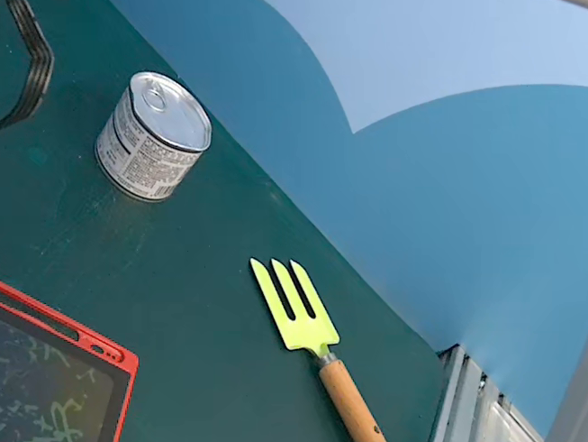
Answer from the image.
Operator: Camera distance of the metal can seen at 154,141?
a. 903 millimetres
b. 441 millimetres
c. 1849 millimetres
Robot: b.
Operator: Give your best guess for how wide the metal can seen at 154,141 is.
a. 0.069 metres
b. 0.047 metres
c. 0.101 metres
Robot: a.
